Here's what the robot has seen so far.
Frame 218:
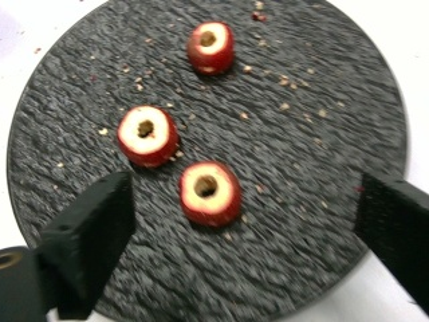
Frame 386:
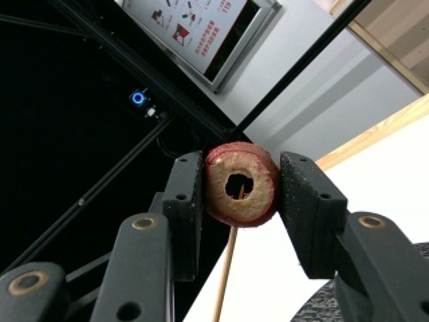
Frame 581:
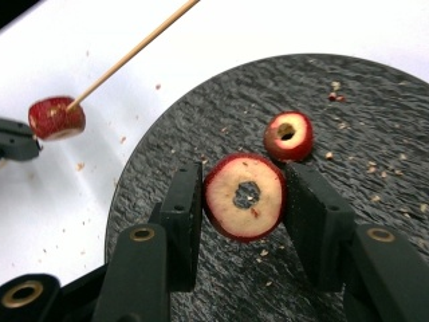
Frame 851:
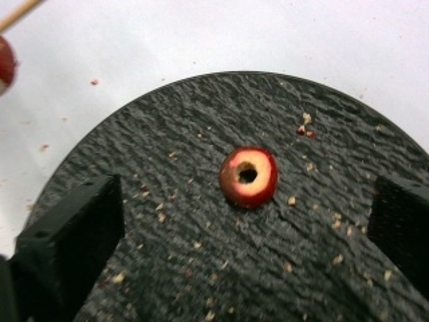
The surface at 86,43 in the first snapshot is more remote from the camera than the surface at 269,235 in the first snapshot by 0.05 m.
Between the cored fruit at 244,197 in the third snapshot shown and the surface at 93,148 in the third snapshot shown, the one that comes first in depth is the cored fruit at 244,197 in the third snapshot shown.
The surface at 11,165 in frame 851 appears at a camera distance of 0.18 m.
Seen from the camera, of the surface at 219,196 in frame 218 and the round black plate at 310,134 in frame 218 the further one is the round black plate at 310,134 in frame 218.
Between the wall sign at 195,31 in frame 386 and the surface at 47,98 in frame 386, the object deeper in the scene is the wall sign at 195,31 in frame 386.
